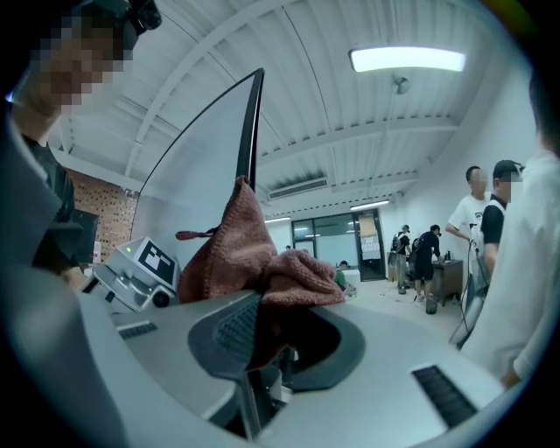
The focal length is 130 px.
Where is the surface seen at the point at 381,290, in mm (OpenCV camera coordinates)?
(2702, 1755, 2655)

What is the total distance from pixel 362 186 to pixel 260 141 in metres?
2.605

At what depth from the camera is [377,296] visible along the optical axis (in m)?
2.380

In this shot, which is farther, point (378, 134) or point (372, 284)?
point (372, 284)

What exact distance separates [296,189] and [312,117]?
1505 mm

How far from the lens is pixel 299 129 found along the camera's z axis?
157.5 centimetres

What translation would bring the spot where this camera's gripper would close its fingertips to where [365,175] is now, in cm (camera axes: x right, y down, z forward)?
(203.9, -112.9, 251.6)

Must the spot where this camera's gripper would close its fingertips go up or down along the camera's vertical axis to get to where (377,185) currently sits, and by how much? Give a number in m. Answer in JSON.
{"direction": "up", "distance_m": 0.932}

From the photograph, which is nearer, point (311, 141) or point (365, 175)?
point (311, 141)

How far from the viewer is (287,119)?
4.666 feet

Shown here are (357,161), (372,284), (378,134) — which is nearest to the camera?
(378,134)

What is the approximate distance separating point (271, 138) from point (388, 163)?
2.399m

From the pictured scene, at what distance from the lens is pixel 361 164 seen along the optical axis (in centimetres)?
224.0

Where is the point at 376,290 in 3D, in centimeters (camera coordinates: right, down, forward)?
(260.5, 178.1, 274.9)

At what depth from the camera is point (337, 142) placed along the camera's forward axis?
5.100 feet

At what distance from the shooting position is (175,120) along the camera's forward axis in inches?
46.46

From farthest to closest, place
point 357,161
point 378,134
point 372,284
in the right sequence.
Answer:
point 372,284 → point 357,161 → point 378,134

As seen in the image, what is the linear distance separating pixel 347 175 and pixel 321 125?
1557 millimetres

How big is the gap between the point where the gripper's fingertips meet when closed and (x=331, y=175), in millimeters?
3066

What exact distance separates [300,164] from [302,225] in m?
3.085

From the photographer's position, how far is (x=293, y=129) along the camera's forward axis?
5.157ft

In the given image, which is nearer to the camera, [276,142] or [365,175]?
[276,142]

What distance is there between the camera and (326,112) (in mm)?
1289

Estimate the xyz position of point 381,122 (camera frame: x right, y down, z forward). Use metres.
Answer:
(1.416, -1.364, 1.258)

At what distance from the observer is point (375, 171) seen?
245.3 centimetres

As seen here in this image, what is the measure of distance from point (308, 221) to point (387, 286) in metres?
3.395
